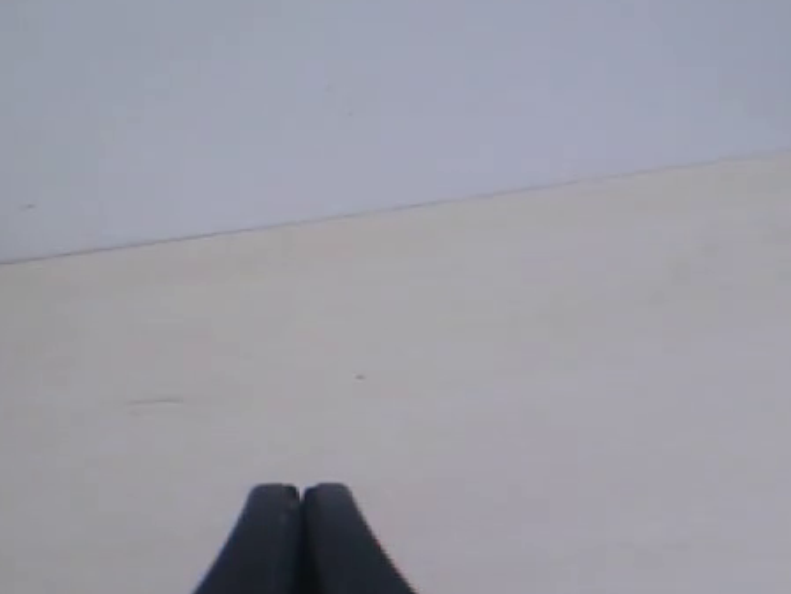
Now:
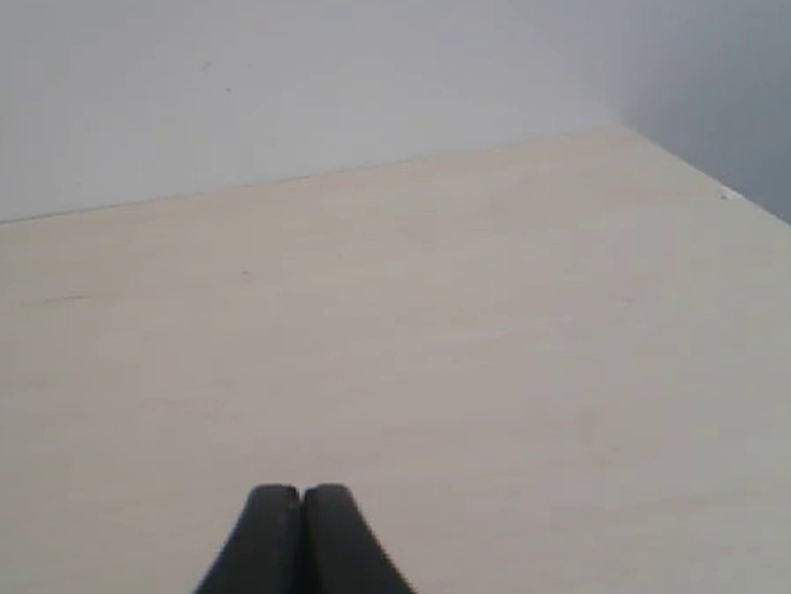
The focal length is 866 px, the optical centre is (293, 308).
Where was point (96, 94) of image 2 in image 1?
[184, 133]
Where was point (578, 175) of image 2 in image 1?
[758, 240]
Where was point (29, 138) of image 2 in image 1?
[108, 178]
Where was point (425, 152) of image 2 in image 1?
[568, 184]
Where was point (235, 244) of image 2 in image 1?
[343, 328]
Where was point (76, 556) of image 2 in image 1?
out of view
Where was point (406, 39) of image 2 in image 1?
[563, 66]
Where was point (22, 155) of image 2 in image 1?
[100, 196]
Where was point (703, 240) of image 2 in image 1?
out of view
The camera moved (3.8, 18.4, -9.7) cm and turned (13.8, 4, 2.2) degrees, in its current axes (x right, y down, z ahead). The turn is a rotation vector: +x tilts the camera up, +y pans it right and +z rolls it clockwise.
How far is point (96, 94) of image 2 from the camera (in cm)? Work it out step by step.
Same point in image 1: (184, 133)
Lens distortion: small
Corrected for the turn = (184, 133) rotated by (-13.8, -4, -2.2) degrees = (122, 349)
Parallax in y = 349 - 94 = 255 px
Pixels from centre = 349 - 308 = 41 px
Depth = (focal length * move down - pixels from centre * move ahead) / parallax = (866 * 18.4 - 41 * (-9.7)) / 255 = (15934.4 - (-397.7)) / 255 = 16332.1 / 255 = 64.0 cm
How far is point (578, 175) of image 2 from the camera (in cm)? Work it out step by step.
Same point in image 1: (758, 240)
Lens distortion: small
Corrected for the turn = (758, 240) rotated by (-13.8, -4, -2.2) degrees = (687, 432)
Parallax in y = 432 - 175 = 257 px
Pixels from centre = 432 - 308 = 124 px
Depth = (focal length * move down - pixels from centre * move ahead) / parallax = (866 * 18.4 - 124 * (-9.7)) / 257 = (15934.4 - (-1202.8)) / 257 = 17137.2 / 257 = 66.7 cm
